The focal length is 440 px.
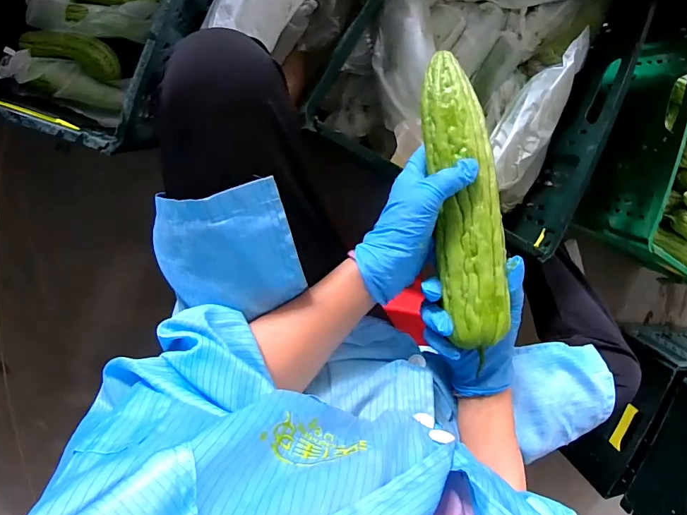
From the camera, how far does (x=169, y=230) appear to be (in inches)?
13.32

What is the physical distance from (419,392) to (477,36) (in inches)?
22.00

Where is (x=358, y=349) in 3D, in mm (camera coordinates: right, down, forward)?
(14, 90, 416)

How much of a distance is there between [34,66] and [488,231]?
75.4cm

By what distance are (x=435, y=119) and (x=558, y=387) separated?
0.38m

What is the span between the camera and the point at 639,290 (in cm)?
102.3

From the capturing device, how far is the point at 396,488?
0.23 metres

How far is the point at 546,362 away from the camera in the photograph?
51.7cm

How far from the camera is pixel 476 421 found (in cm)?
42.5

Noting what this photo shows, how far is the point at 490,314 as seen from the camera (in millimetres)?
374

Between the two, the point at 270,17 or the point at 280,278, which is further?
the point at 270,17

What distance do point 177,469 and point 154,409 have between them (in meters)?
0.08

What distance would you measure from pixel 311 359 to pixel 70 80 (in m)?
0.64

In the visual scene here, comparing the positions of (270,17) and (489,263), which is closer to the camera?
(489,263)

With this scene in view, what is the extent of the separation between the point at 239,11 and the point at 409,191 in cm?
41.5

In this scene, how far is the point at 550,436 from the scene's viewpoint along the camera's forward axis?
0.50 metres

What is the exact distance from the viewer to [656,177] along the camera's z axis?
62.4 cm

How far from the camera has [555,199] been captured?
1.961ft

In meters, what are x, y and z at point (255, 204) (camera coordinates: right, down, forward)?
(-0.066, -0.038, 0.318)

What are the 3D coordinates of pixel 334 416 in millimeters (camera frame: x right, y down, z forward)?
(-8, 118, 306)
